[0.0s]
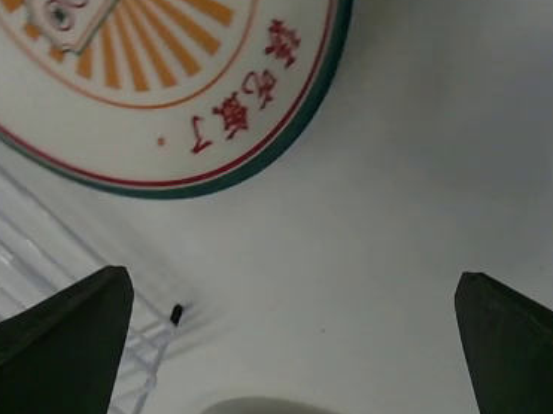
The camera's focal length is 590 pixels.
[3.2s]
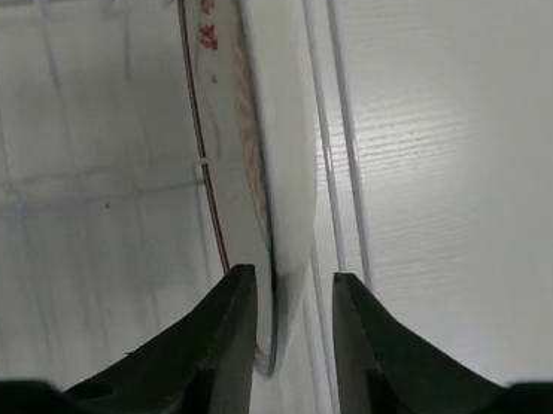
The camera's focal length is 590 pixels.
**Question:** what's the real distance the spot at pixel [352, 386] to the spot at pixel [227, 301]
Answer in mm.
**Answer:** The distance is about 31 mm.

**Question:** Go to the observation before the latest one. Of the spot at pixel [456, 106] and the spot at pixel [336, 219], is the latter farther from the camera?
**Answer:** yep

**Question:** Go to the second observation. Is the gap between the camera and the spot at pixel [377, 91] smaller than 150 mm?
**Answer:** nope

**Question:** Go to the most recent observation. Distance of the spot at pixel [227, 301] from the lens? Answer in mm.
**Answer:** The camera is 120 mm from the spot at pixel [227, 301].

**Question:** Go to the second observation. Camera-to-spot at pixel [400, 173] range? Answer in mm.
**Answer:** 364 mm, roughly.

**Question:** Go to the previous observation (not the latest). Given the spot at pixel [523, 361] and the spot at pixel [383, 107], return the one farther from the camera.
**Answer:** The spot at pixel [383, 107] is more distant.

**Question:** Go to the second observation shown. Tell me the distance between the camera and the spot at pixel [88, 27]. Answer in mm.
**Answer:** It's roughly 330 mm from the lens.

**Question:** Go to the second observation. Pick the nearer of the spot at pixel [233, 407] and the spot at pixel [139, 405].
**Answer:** I'd say the spot at pixel [139, 405].

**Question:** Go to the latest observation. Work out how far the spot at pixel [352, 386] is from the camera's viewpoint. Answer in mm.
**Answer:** Around 103 mm.

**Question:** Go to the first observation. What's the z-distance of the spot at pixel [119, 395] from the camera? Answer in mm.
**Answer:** The camera is 409 mm from the spot at pixel [119, 395].

